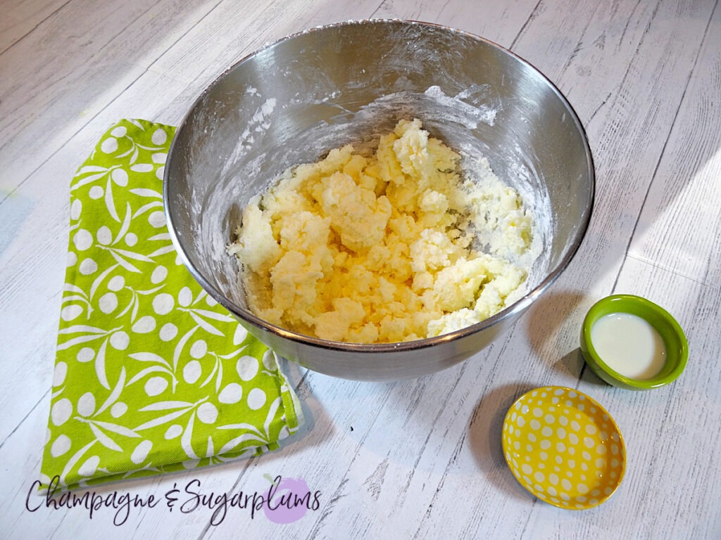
Relative to the camera, the green pinch bowl at (653, 319) sits at a depth of 39 cm.
Relative to the camera, the surface at (598, 445) sits at a depth of 36 cm.
Relative to the camera, the green patterned tea towel sits at a depth of 40 cm.
